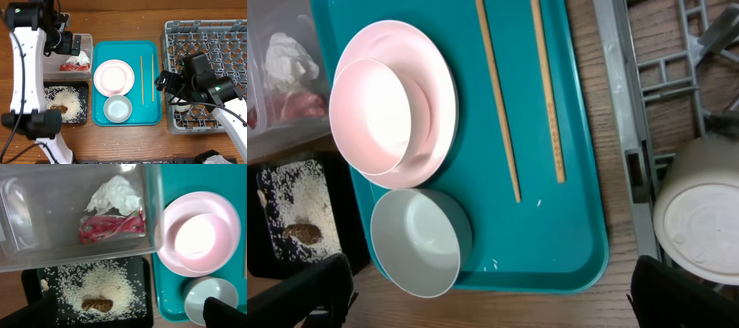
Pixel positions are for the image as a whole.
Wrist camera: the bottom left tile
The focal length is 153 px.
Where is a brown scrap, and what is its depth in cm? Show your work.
Position in the image: (96, 303)
Edge pixels: (81, 305), (112, 305)
Size in the image = 112 - 81 = 31 px
Actual size ~ 7.2 cm
Depth = focal length * actual size / size in the image = 153 * 7.2 / 31 = 35.5 cm
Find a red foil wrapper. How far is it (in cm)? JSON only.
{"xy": [112, 227], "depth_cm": 31.4}
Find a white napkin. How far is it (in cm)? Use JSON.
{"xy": [114, 196], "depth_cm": 28.5}
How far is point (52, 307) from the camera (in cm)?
8.9
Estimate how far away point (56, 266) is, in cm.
35.3
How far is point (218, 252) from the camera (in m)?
0.33
